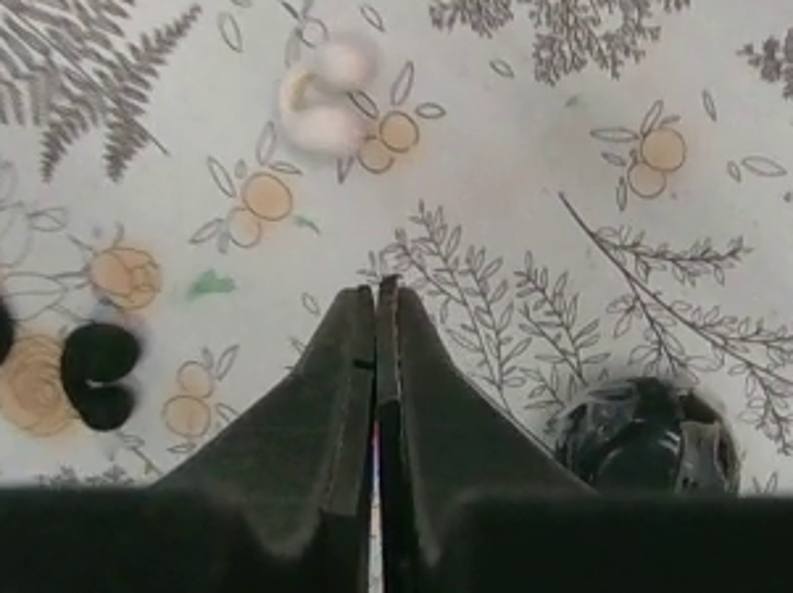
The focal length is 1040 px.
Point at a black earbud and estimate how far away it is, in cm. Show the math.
Pixel: (104, 351)
Endpoints: (91, 424), (105, 325)
Apparent size = √((105 - 91)² + (424 - 325)²) = 100 px
Real size ≈ 2.6 cm
Distance from the camera = focal length × real size / apparent size = 1040 × 2.6 / 100 = 27.0 cm
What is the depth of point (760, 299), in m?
0.231
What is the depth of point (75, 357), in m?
0.258
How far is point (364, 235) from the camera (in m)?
0.250
